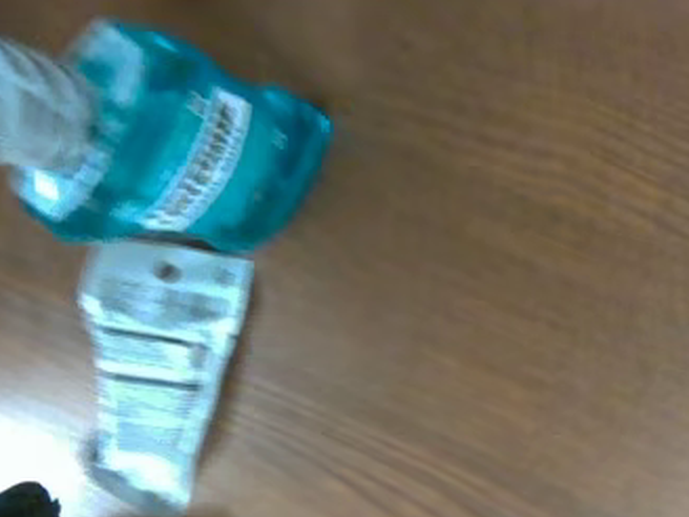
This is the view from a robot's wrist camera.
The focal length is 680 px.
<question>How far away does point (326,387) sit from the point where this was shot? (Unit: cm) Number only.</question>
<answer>32.7</answer>
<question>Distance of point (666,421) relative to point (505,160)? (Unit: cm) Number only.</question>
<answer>12.9</answer>
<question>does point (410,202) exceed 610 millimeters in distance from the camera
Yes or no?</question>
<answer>No</answer>
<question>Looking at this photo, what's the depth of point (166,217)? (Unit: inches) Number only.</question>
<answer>10.0</answer>
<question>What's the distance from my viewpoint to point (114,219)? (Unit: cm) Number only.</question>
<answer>23.0</answer>
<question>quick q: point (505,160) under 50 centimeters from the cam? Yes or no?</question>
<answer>Yes</answer>
